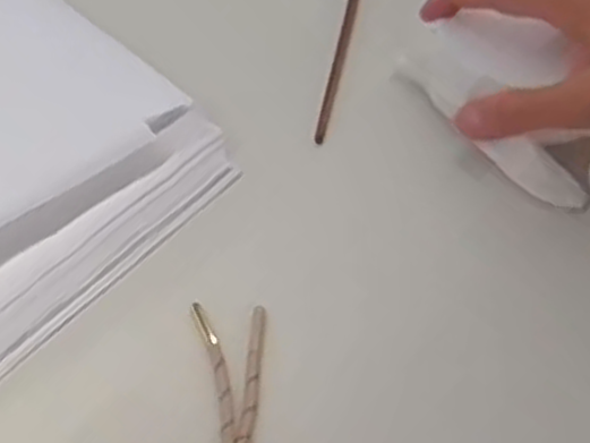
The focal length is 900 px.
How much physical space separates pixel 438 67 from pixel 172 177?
15.8 cm

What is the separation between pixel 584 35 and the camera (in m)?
0.442

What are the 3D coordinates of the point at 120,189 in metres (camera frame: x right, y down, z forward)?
(-0.085, -0.015, 0.436)

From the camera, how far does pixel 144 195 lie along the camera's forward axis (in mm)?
439

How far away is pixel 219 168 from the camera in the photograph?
47.1cm

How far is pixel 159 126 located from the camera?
454mm

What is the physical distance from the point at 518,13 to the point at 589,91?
0.212ft

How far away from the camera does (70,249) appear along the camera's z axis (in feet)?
1.389

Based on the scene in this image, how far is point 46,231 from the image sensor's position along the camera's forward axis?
42.8cm

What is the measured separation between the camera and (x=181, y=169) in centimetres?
45.0

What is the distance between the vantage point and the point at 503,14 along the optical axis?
48.5 cm

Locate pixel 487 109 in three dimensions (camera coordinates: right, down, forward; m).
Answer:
(0.091, -0.053, 0.471)

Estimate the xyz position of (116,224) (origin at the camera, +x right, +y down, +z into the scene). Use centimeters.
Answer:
(-8.7, 0.1, 43.3)

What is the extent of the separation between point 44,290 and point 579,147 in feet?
0.901

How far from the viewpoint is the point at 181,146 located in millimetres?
453
